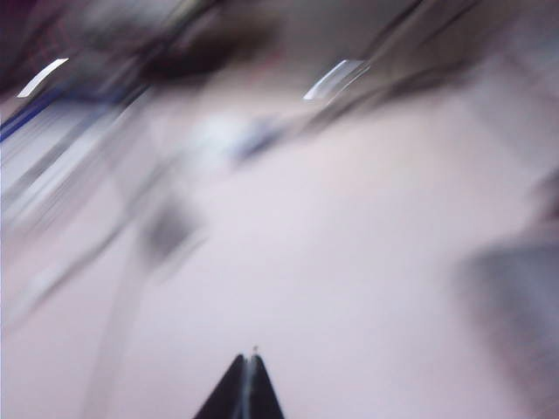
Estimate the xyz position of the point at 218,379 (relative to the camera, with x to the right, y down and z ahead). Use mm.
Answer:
(-38, 94, 222)

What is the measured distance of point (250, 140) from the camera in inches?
17.15

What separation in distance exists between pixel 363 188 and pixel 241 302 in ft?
0.562

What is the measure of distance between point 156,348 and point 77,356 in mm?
44

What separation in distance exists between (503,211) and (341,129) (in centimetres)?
19.5

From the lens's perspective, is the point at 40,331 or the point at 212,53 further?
the point at 212,53

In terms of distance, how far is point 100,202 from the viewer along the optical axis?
0.339 meters

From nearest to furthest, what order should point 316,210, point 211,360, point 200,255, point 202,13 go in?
point 211,360 → point 200,255 → point 316,210 → point 202,13

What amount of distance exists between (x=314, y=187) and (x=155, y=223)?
145mm

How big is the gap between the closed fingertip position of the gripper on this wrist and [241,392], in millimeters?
9

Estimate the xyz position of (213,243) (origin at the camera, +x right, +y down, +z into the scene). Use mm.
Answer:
(-57, 25, 308)

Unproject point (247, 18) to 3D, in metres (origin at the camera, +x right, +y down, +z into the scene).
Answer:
(-0.048, -0.234, 0.486)

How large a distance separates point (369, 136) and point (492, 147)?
0.412 ft

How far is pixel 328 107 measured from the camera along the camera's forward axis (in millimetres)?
507

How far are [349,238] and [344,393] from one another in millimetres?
128

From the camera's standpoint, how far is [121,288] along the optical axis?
0.269 metres

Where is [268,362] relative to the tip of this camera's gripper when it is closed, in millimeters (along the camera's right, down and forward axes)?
(-1, 51, 137)

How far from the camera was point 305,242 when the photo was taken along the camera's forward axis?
31.3cm

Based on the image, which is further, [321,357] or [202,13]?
[202,13]

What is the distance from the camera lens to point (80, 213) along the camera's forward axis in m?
0.327

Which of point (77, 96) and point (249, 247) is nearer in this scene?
point (249, 247)

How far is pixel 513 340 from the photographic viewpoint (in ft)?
0.806

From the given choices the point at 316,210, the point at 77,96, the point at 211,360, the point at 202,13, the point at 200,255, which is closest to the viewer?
the point at 211,360

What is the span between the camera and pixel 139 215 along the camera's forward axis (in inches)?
12.93

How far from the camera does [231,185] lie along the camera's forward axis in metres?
0.368

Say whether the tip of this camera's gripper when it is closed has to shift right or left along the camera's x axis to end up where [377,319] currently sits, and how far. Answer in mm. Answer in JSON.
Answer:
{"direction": "right", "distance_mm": 68}

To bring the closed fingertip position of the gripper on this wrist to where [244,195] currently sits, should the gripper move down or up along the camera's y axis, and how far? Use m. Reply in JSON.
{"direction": "up", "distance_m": 0.051}
